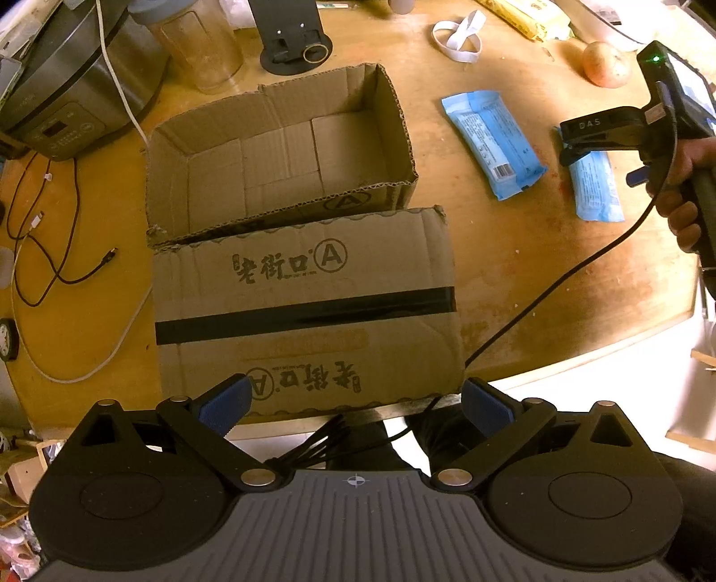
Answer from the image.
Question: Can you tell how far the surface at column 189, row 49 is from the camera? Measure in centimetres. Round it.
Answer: Depth: 24 centimetres.

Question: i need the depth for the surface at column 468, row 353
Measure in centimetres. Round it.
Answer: I'd say 30 centimetres.

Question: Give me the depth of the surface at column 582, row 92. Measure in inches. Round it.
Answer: That's 12 inches.

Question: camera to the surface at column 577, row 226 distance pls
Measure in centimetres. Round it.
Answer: Somewhere near 30 centimetres.

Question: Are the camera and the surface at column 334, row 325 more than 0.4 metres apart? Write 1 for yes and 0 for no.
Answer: 0

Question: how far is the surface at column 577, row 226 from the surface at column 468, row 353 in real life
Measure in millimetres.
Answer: Straight line: 191 millimetres.

